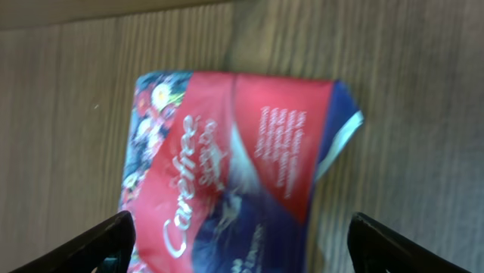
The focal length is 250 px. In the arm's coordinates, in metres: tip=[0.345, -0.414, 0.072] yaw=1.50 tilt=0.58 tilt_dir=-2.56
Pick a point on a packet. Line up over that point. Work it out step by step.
Packet: pixel (239, 136)
Going straight down, the gripper lands at: (257, 210)
Error right in the picture ≈ -0.010 m
Error up in the picture ≈ 0.035 m
Picture right, in the arm's axes = (cos(yaw), sin(yaw)) = (cos(1.50), sin(1.50)) = (0.071, 0.997)
Picture up, in the arm's axes = (-sin(yaw), cos(yaw)) = (-0.997, 0.071)
Move = error right · picture right + error up · picture up = -0.010 · (0.071, 0.997) + 0.035 · (-0.997, 0.071) = (-0.036, -0.007) m
Goal = tip + move = (0.345, -0.414) + (-0.036, -0.007) = (0.309, -0.421) m
Distance to move = √((-0.036)² + (-0.007)²) = 0.037 m
Lined up already (within 0.02 m)? 0.037 ≥ 0.02, so no
